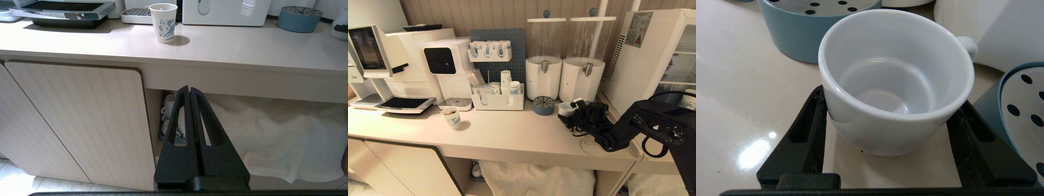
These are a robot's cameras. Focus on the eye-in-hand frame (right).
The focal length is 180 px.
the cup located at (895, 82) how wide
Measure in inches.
2.6 in
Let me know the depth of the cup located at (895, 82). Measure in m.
0.135 m
